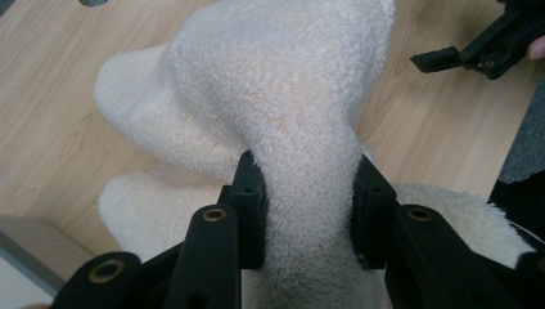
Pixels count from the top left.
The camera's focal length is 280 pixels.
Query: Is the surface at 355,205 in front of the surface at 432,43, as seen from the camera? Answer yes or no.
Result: Yes.
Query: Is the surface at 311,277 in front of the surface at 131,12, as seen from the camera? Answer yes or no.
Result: Yes.
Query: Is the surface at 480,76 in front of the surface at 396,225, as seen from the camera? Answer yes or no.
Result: No.
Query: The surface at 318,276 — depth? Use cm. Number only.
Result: 7.7
